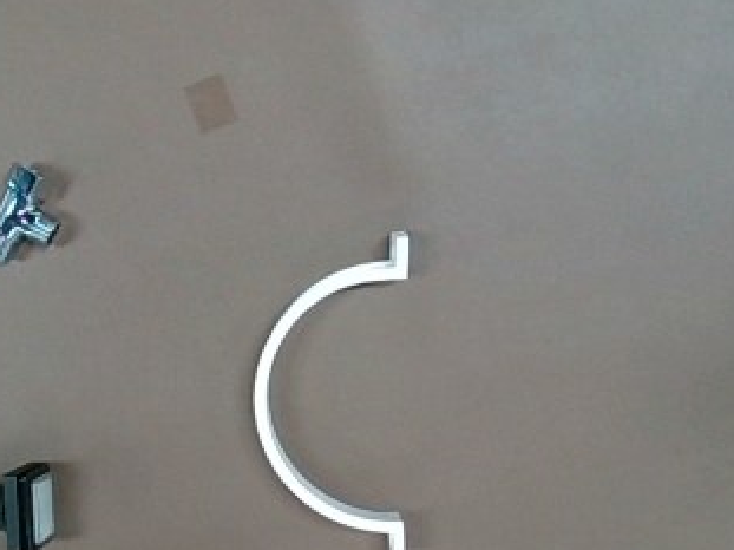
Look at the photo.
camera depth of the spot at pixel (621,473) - 58.0 cm
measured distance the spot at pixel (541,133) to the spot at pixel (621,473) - 21.6 cm
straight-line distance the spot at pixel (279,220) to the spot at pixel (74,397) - 16.8 cm
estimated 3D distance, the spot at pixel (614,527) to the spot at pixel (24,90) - 45.3 cm
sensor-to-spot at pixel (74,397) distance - 55.1 cm
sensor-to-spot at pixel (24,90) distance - 54.1 cm
